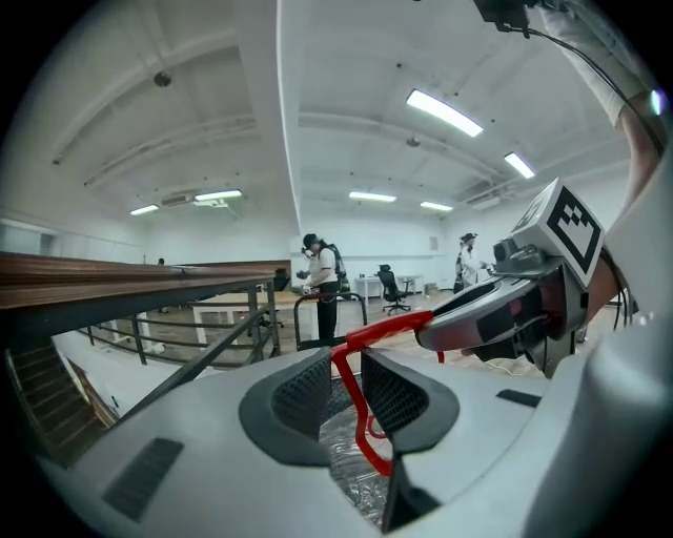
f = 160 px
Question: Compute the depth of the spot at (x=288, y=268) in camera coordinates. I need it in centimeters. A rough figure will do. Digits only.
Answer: 487

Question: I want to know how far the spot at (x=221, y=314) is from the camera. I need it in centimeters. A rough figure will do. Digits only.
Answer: 316

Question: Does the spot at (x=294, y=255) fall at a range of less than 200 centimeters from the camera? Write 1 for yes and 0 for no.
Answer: 0

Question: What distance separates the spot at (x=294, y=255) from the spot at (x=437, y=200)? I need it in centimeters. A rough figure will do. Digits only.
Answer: 500

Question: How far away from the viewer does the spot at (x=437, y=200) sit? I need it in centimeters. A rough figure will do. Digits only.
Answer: 463

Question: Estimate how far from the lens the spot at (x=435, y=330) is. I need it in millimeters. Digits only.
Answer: 127

